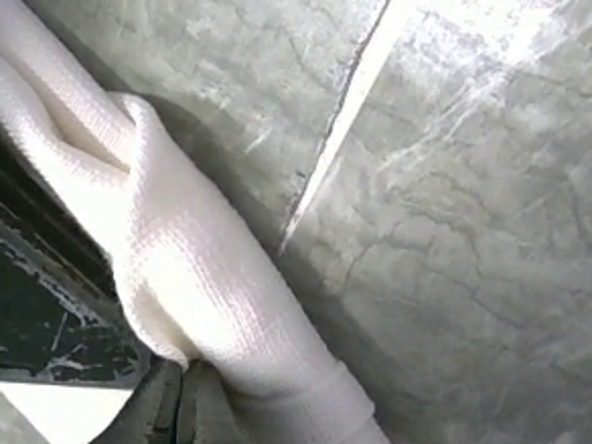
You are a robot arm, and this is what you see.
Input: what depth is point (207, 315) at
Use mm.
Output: 131 mm.
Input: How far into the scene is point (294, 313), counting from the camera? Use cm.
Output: Maybe 13.4 cm.
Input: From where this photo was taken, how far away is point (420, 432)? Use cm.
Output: It's about 13.8 cm away.
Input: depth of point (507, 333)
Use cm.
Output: 12.0 cm or so.
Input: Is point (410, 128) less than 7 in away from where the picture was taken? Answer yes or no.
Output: Yes.
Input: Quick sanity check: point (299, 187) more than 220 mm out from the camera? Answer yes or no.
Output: No.
